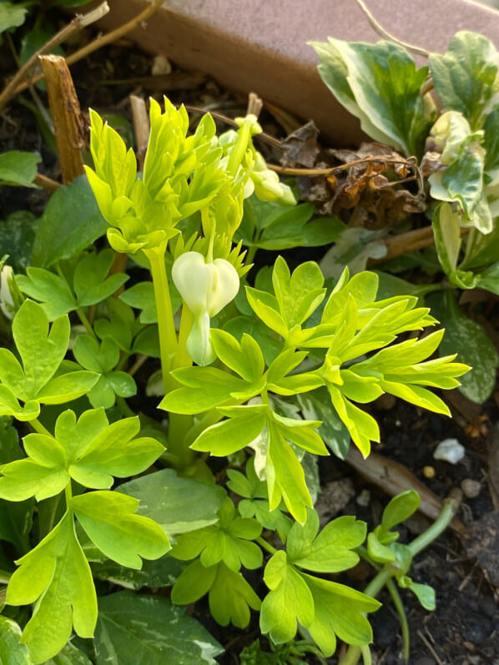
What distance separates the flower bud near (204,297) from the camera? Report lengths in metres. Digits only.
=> 0.258
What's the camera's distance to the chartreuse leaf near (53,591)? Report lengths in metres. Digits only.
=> 0.250
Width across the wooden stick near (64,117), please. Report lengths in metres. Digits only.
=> 0.009
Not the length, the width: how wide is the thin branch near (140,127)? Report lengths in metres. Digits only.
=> 0.006
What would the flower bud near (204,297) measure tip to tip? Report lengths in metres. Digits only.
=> 0.028
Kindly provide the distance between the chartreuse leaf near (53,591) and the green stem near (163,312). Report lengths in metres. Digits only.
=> 0.080
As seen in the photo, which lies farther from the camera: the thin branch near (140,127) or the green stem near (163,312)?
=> thin branch
